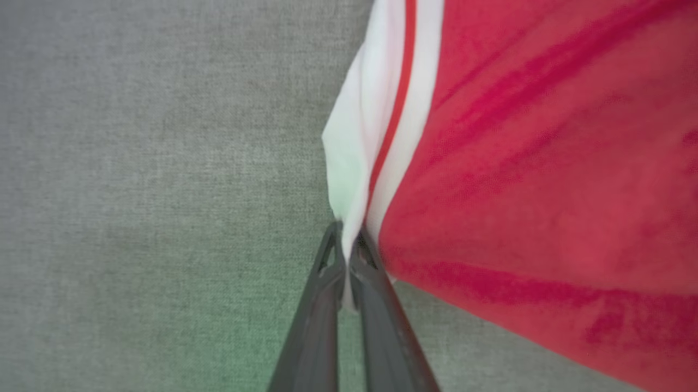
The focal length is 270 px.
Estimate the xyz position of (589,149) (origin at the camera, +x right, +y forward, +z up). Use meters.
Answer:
(0.088, 0.094, 0.014)

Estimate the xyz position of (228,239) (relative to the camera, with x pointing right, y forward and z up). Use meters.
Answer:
(-0.045, 0.101, -0.020)

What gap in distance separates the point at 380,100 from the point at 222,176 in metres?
0.066

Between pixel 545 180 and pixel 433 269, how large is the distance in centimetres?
5.1

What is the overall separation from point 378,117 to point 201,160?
7.0 cm

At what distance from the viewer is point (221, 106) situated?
107mm

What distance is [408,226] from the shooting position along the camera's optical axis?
0.094m

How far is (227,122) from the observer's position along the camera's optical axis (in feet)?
0.347

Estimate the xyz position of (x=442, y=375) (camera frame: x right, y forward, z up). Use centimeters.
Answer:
(3.4, 9.4, -6.8)

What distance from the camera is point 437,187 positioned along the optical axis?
9.6 cm

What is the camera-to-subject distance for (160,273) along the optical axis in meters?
0.101

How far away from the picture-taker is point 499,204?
0.094m

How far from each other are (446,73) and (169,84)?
0.362ft

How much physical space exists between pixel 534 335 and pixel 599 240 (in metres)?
0.041

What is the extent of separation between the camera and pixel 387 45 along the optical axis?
0.310ft

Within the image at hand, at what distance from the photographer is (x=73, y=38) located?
0.370 ft

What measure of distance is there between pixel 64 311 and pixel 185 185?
0.240 feet

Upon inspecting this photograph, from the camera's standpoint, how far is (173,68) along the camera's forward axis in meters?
0.110
